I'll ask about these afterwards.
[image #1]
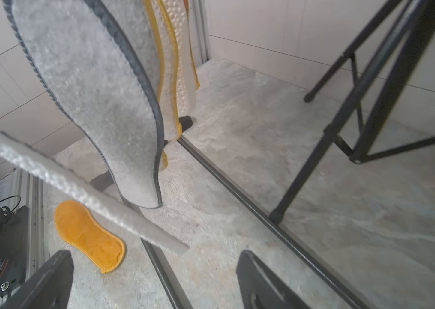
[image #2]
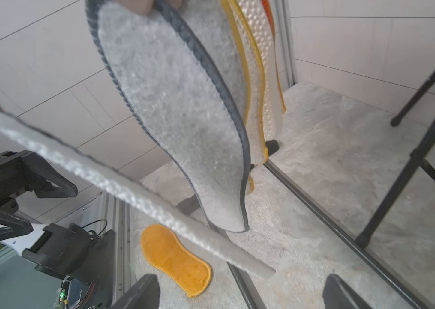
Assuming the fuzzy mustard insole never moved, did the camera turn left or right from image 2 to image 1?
Right.
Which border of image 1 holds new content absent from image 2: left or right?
Right.
